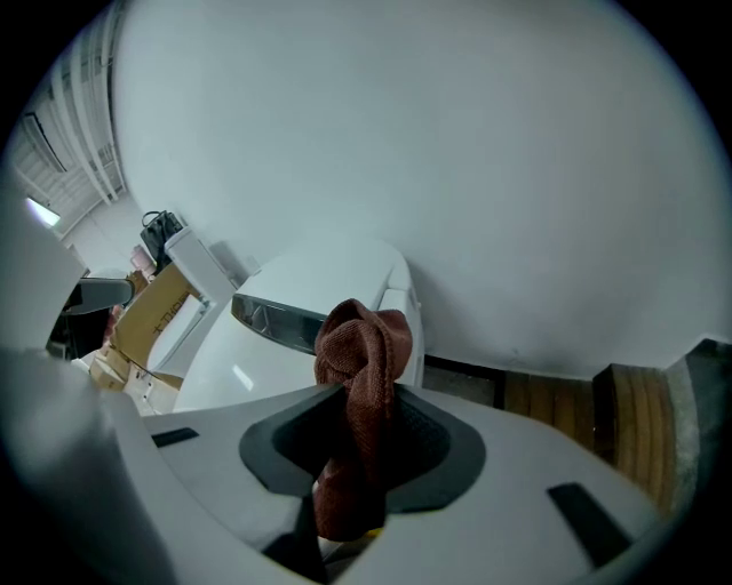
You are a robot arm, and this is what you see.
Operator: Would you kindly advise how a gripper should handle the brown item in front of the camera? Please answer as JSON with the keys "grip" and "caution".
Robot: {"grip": "Pinch the bunched fabric firmly between the jaws", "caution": "Keep loose folds from snagging on nearby things"}
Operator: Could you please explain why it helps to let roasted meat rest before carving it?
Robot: Resting lets the meat hold on to more of its juices when it is cut.
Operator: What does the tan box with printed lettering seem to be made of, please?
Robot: It seems to be made of cardboard.
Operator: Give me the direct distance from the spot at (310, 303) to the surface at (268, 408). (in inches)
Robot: Approx. 6.2 in
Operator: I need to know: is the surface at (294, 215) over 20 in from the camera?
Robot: No
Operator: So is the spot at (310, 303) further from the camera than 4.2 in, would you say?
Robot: Yes
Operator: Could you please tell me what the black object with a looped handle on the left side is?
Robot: A black bag
